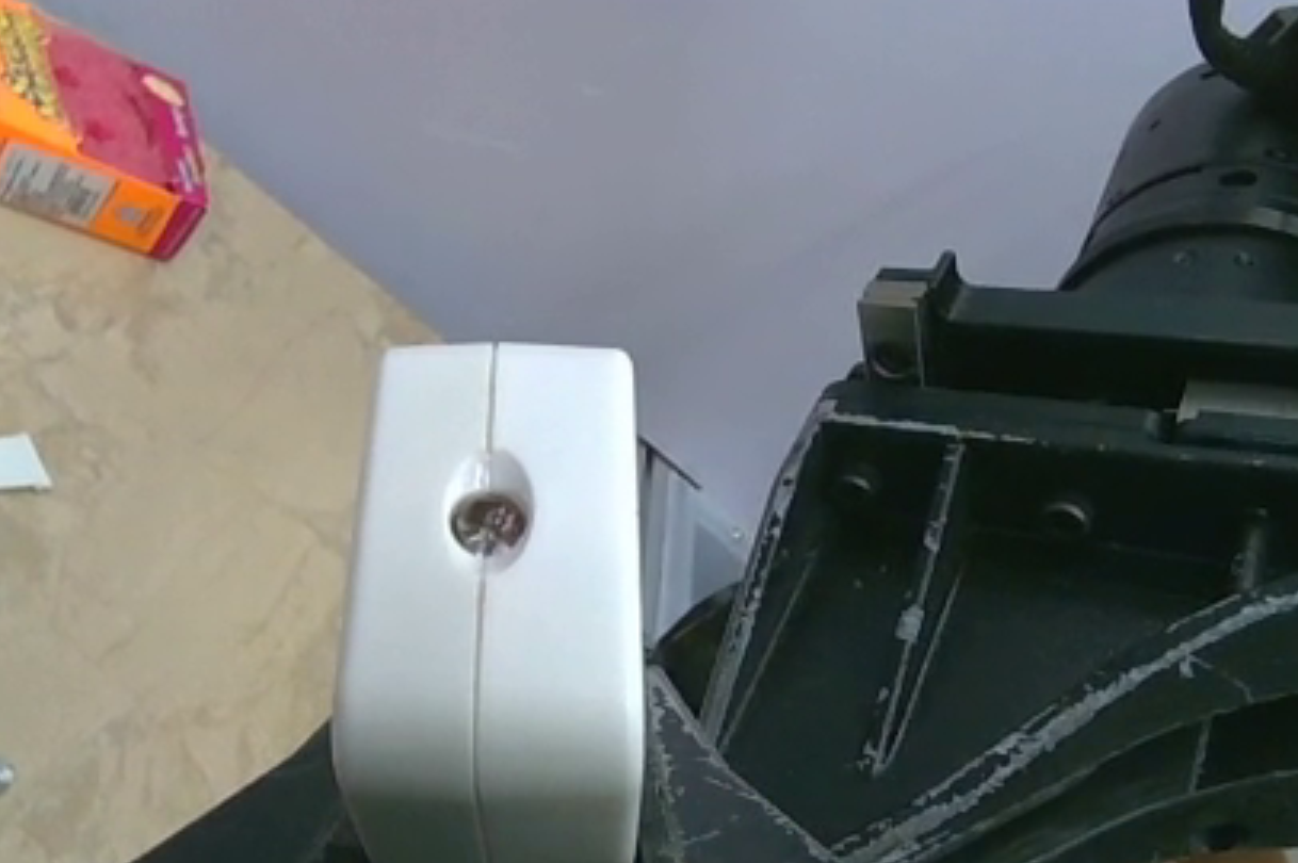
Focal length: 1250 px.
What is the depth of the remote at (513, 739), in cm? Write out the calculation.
Physical size ≈ 1.9 cm
Opposite edges: (334, 739), (641, 739)
Size in the image = 641 - 334 = 307 px
Distance from the camera = focal length * physical size / size in the image = 1250 * 1.9 / 307 = 7.7 cm
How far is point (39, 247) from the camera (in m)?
0.586
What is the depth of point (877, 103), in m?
0.733
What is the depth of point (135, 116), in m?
0.629
